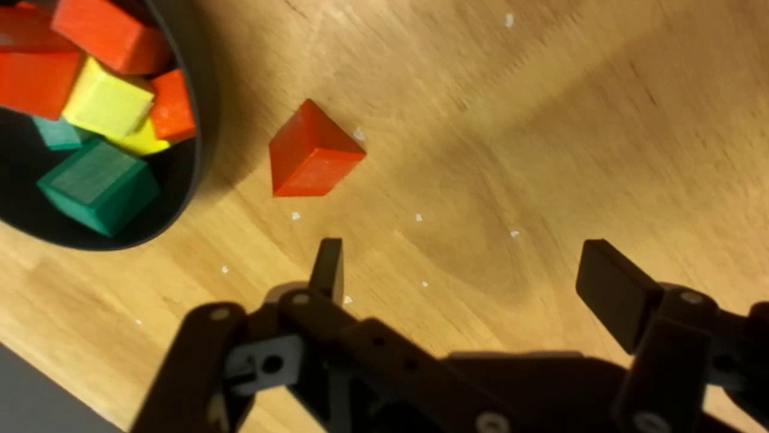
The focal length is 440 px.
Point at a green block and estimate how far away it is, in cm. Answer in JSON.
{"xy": [100, 187], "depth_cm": 23.4}
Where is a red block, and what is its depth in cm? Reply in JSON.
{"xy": [316, 154], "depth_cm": 22.1}
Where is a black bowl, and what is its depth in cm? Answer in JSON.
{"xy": [180, 164], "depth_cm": 26.4}
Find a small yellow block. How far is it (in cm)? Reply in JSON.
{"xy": [108, 107], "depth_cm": 22.6}
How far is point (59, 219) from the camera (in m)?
0.245
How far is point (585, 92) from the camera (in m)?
0.225
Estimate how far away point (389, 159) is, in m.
0.259
